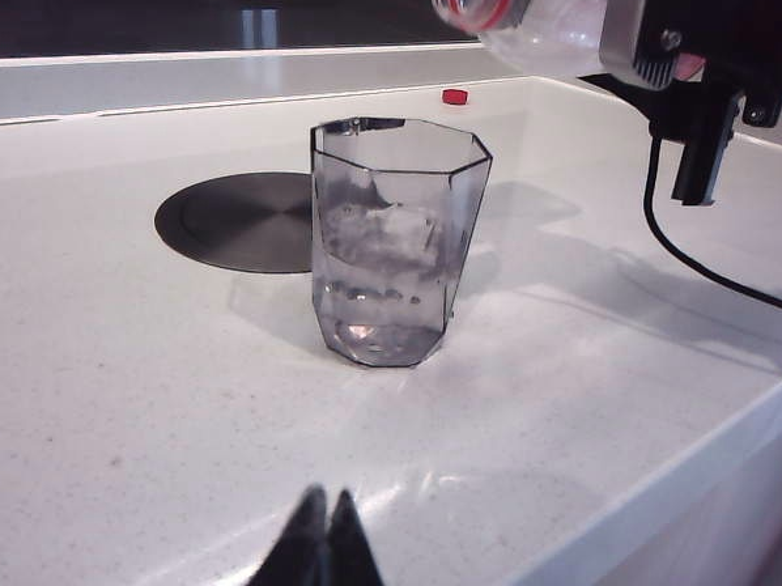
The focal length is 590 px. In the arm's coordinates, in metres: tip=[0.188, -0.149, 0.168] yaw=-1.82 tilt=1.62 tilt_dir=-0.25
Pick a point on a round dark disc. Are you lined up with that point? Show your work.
Round dark disc: at (243, 223)
Where the gripper would land if it went straight down: below the picture
Offset right in the picture ≈ -0.090 m
Offset up in the picture ≈ 0.316 m
Picture right, in the arm's axes = (cos(yaw), sin(yaw)) = (cos(-1.82), sin(-1.82)) = (-0.247, -0.969)
Picture up, in the arm's axes = (-sin(yaw), cos(yaw)) = (0.969, -0.247)
Move = offset right × picture right + offset up × picture up = -0.090 × (-0.247, -0.969) + 0.316 × (0.969, -0.247) = (0.328, 0.009) m
New position = tip + move = (0.188, -0.149) + (0.328, 0.009) = (0.516, -0.140) m
Distance to move = √(0.328² + 0.009²) = 0.328 m
Lined up (within 0.02 m)? 0.328 ≥ 0.02, so no
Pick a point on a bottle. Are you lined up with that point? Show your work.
Bottle: at (535, 9)
Where the gripper would land if it went straight down: below the picture
Offset right in the picture ≈ 0.068 m
Offset up in the picture ≈ 0.210 m
Picture right, in the arm's axes = (cos(yaw), sin(yaw)) = (cos(-1.82), sin(-1.82)) = (-0.247, -0.969)
Picture up, in the arm's axes = (-sin(yaw), cos(yaw)) = (0.969, -0.247)
Move = offset right × picture right + offset up × picture up = 0.068 × (-0.247, -0.969) + 0.210 × (0.969, -0.247) = (0.187, -0.118) m
New position = tip + move = (0.188, -0.149) + (0.187, -0.118) = (0.375, -0.267) m
Distance to move = √(0.187² + (-0.118)²) = 0.221 m
Lined up (within 0.02 m)? 0.221 ≥ 0.02, so no
